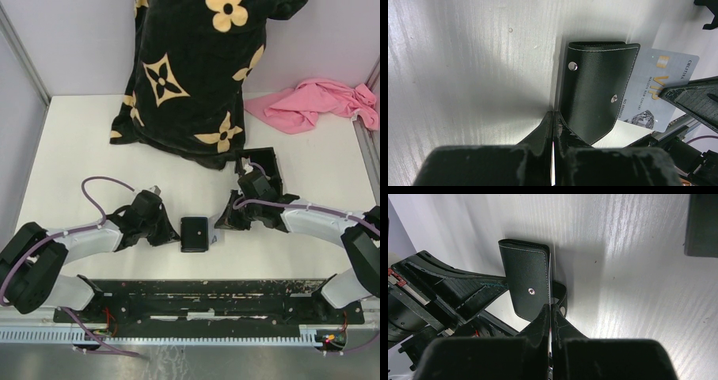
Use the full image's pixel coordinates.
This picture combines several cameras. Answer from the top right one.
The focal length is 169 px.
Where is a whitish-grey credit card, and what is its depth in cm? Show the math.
Pixel: (660, 85)
Opposite edges: (644, 127), (669, 51)
Apparent size = sqrt((669 - 644)^2 + (127 - 51)^2) = 80 px
Actual size: about 8.1 cm
Distance = focal length * actual size / apparent size = 169 * 8.1 / 80 = 17.1 cm
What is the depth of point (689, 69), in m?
0.154
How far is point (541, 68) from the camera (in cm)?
12.4
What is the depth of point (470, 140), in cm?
11.8
